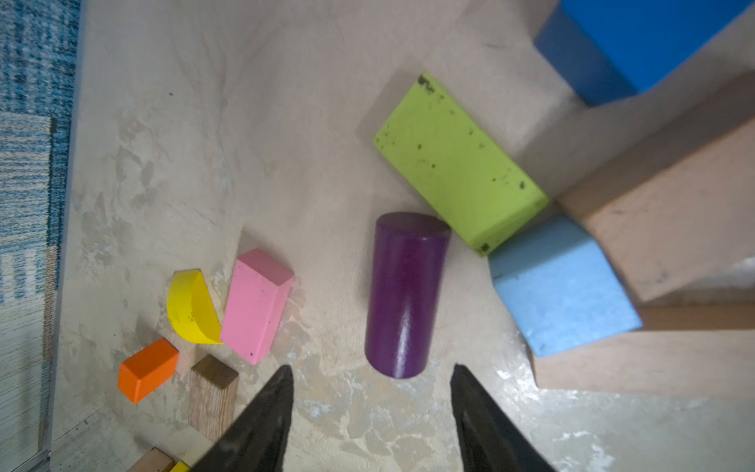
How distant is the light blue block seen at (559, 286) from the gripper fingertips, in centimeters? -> Around 6.8 centimeters, I'd say.
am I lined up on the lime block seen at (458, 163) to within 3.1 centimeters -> no
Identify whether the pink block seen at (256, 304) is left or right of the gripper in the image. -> Hmm, left.
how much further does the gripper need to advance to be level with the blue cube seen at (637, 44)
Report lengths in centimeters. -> 1.2 centimeters ahead.
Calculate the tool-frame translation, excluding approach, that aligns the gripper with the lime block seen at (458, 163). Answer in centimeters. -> The gripper should go 3.0 centimeters right and 6.7 centimeters up.
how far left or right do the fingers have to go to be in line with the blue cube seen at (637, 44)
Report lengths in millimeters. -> It's 61 millimeters right.
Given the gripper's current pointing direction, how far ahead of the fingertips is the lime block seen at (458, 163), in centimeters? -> About 3.3 centimeters along the axis.
